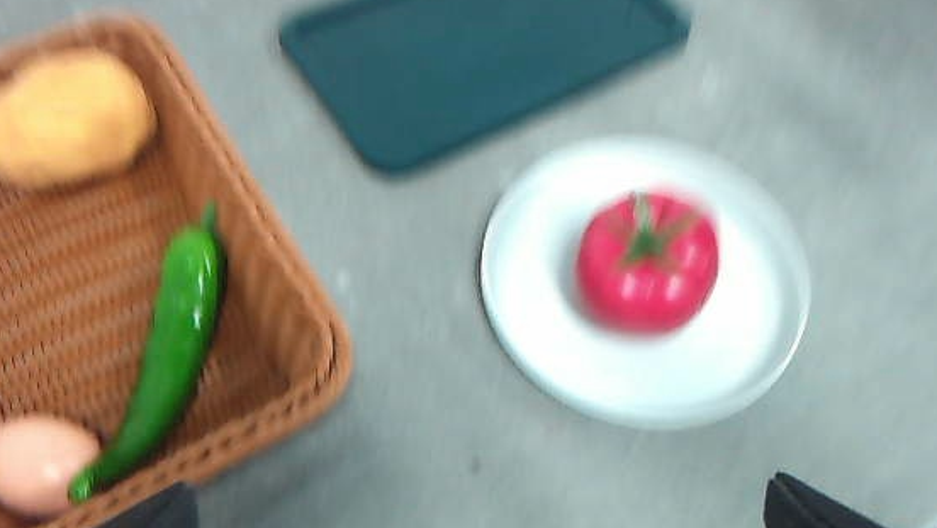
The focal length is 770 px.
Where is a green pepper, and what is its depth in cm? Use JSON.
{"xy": [175, 342], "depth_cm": 38.7}
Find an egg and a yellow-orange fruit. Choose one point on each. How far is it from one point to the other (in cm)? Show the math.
Egg: pixel (33, 464), depth ≈ 34.4 cm
Yellow-orange fruit: pixel (70, 112), depth ≈ 42.0 cm
Gap in the image plane ≈ 17.8 cm
Depth gap = 42.0 − 34.4 = 7.6 cm
Straight-line distance = √(gap in the image plane² + depth gap²) = √(17.8² + 7.6²) = 19.4 cm
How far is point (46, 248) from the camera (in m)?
0.45
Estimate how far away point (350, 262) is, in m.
0.46
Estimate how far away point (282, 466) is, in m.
0.40
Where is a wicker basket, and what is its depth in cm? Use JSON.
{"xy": [294, 331], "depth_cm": 38.7}
